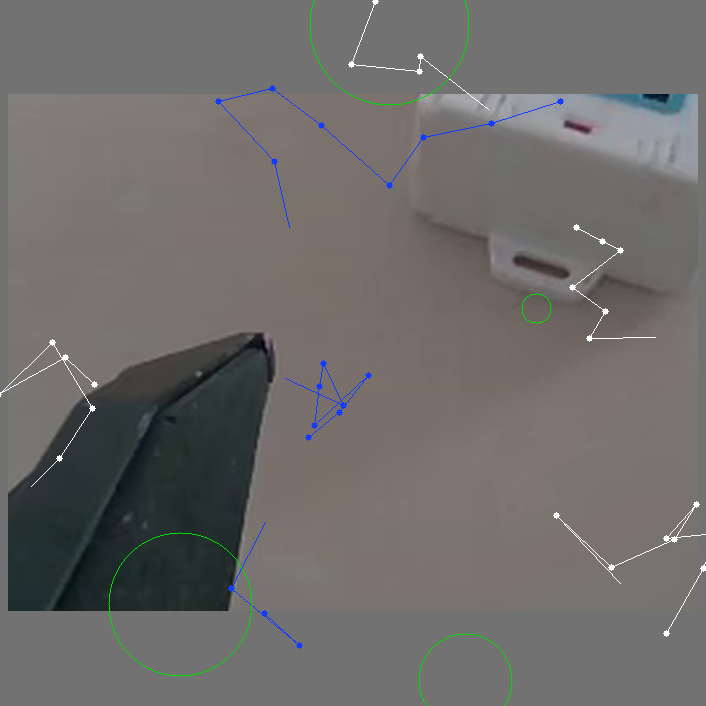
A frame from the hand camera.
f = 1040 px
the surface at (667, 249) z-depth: 18.4 cm.
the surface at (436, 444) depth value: 18.3 cm.
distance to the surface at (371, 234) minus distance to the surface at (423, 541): 3.3 cm.
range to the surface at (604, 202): 17.9 cm.
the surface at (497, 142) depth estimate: 17.7 cm.
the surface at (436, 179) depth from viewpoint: 19.1 cm.
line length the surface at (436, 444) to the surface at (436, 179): 4.9 cm.
